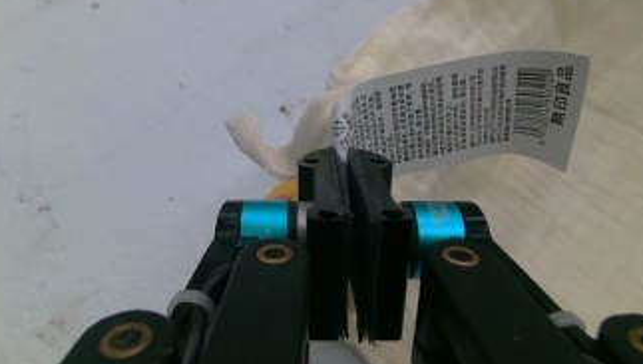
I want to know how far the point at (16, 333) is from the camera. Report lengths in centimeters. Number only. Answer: 15.6
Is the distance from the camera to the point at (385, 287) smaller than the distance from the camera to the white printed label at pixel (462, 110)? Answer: yes
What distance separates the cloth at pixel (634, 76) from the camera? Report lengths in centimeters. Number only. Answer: 19.8
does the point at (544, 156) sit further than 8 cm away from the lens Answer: yes
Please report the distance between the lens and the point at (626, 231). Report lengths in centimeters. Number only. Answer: 16.1
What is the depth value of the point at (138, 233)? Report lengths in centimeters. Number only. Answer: 17.3
